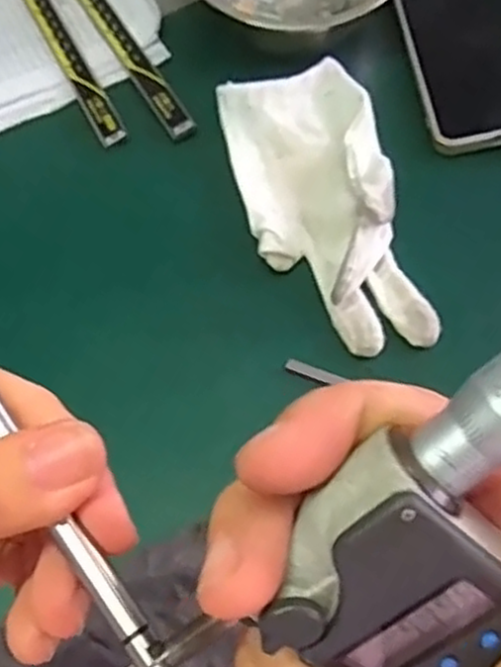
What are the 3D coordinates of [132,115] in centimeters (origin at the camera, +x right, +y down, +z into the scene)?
(-7.1, -12.8, 46.7)

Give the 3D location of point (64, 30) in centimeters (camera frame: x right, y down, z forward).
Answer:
(-11.7, -18.7, 49.7)

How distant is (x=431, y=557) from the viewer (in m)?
0.12

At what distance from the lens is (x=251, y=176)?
435 mm

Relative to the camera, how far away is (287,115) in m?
0.44

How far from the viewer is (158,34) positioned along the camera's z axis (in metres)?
0.50

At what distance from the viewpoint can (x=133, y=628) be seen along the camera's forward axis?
0.15 m

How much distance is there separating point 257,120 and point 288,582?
35.1cm

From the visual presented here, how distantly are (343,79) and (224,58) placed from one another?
79 millimetres

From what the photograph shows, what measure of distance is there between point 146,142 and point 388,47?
0.564ft

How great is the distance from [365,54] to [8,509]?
432 millimetres

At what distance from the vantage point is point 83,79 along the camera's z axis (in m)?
0.48

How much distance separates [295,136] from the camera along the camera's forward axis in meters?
0.44

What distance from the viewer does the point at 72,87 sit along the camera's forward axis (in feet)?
1.57

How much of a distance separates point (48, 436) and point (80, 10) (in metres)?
0.42

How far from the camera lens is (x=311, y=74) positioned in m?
0.45

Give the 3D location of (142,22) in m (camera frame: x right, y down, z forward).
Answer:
(-0.068, -0.191, 0.496)

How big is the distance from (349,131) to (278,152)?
4.2 centimetres
